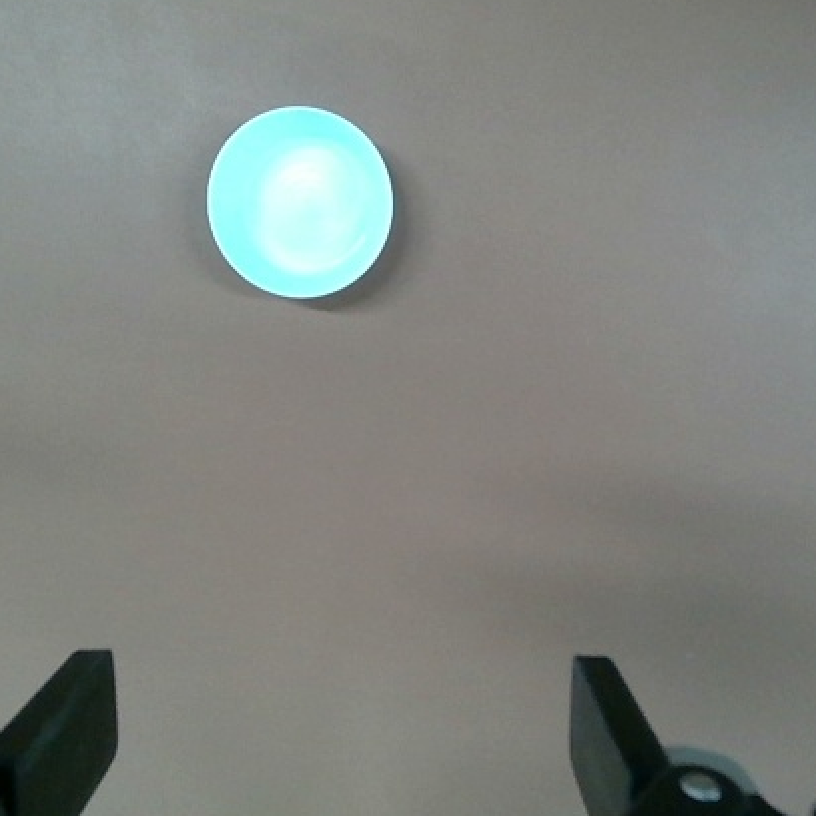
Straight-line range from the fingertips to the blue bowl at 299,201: 41.6 centimetres.
